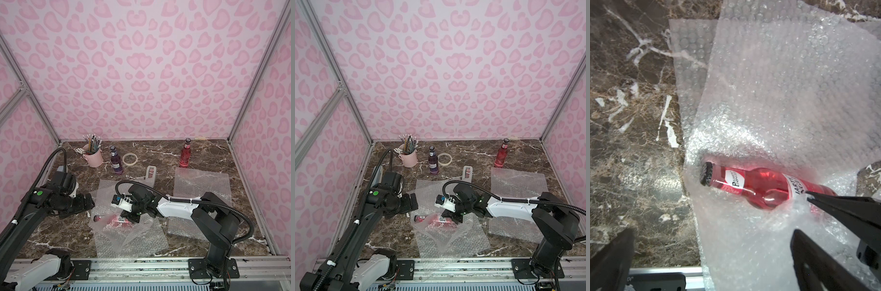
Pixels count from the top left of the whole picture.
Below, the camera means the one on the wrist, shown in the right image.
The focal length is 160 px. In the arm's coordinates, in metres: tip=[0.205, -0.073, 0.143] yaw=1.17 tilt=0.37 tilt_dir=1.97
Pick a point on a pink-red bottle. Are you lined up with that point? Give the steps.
Pink-red bottle: pixel (757, 186)
Going straight down, the gripper lands at: (686, 163)
Gap right in the image ≈ 0.082 m
Gap up in the image ≈ -0.021 m
Image right, in the arm's axes = (cos(yaw), sin(yaw)) = (cos(1.17), sin(1.17)) = (0.390, 0.921)
Image up, in the arm's axes = (-sin(yaw), cos(yaw)) = (-0.921, 0.390)
Move = gap right × image right + gap up × image up = 0.082 × (0.390, 0.921) + (-0.021) × (-0.921, 0.390) = (0.051, 0.067) m
New position = tip + move = (0.205, -0.073) + (0.051, 0.067) = (0.256, -0.006) m
Length of the move = √(0.051² + 0.067²) = 0.084 m
Lined up (within 0.02 m)? 0.084 ≥ 0.02, so no
